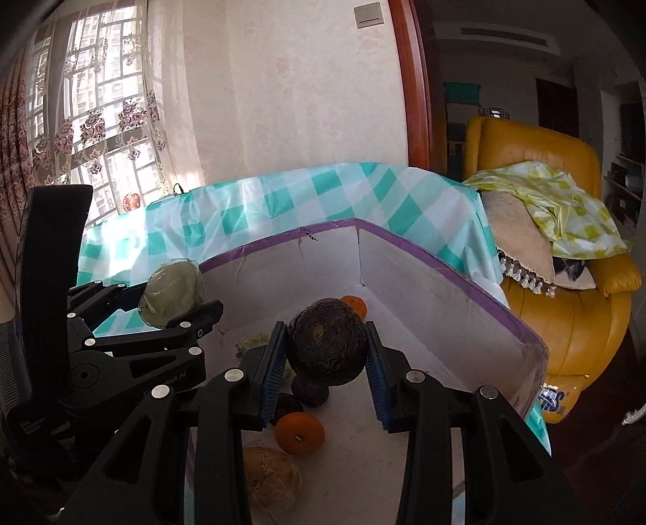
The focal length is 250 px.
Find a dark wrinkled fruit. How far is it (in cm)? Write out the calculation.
Position in the image: (328, 341)
Edge pixels: (327, 298), (327, 386)
Size in the image = 386 - 298 = 88 px
Real size ≈ 4.1 cm
Depth = focal length · real size / size in the image = 250 · 4.1 / 88 = 11.6 cm
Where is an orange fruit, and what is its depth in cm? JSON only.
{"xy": [299, 433], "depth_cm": 18.0}
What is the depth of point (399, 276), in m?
0.303
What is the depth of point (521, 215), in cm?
58.9
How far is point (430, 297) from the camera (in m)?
0.256
